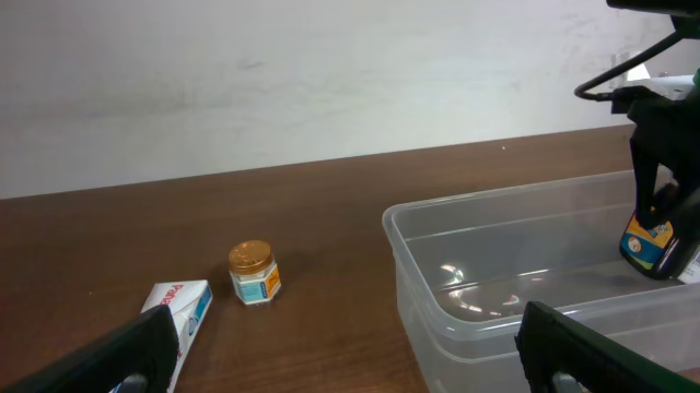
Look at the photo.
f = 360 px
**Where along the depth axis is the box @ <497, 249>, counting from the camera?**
approximately 32.2 cm

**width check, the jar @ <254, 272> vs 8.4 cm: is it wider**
no

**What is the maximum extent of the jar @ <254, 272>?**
approximately 5.7 cm

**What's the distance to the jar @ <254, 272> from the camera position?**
approximately 31.8 cm

